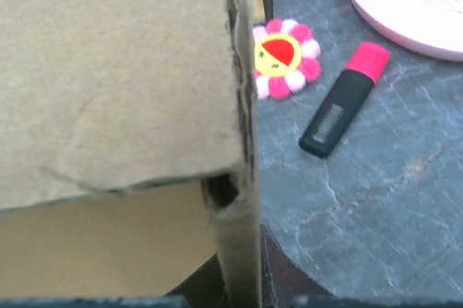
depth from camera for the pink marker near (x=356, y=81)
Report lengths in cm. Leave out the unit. 26.6
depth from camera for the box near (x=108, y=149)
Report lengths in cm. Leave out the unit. 4.8
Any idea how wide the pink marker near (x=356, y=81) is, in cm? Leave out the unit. 2.5
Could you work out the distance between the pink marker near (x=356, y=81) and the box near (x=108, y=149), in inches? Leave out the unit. 9.7
